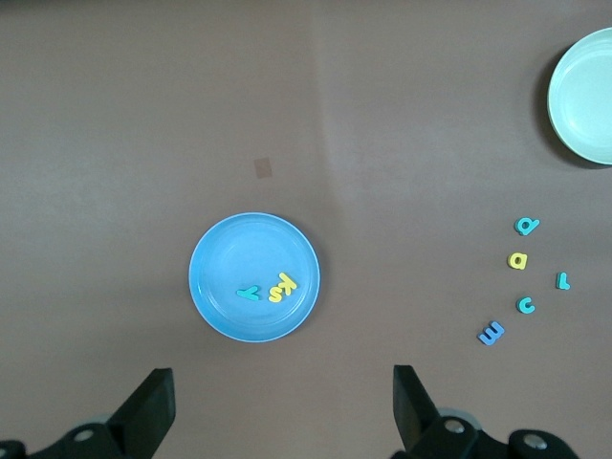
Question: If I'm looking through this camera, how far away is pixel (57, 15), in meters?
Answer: Depth: 0.558m.

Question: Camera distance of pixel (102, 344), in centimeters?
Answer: It's roughly 59.0cm from the lens.

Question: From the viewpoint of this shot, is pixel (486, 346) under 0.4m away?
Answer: nope

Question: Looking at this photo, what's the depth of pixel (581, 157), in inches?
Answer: 22.2in.

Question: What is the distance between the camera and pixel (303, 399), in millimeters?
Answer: 592mm from the camera.

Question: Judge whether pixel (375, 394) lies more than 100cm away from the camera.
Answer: nope

